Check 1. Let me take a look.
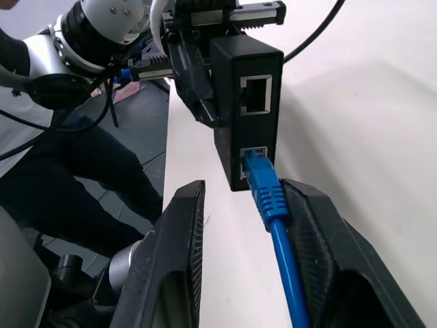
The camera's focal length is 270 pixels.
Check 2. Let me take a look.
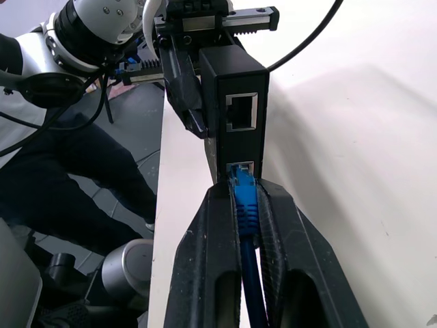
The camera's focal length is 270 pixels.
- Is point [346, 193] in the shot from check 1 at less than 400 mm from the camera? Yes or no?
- yes
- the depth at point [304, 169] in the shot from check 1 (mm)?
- Somewhere near 216 mm.
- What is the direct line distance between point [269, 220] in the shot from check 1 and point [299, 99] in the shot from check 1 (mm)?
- Looks like 219 mm.
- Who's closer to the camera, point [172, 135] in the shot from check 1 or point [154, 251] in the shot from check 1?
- That would be point [154, 251] in the shot from check 1.
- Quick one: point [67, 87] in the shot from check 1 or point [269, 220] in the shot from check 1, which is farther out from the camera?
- Point [67, 87] in the shot from check 1, it's more distant.
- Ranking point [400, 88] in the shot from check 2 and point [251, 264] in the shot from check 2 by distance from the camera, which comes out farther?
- That's point [400, 88] in the shot from check 2.
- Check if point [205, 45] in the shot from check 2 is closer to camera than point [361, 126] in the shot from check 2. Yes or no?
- yes
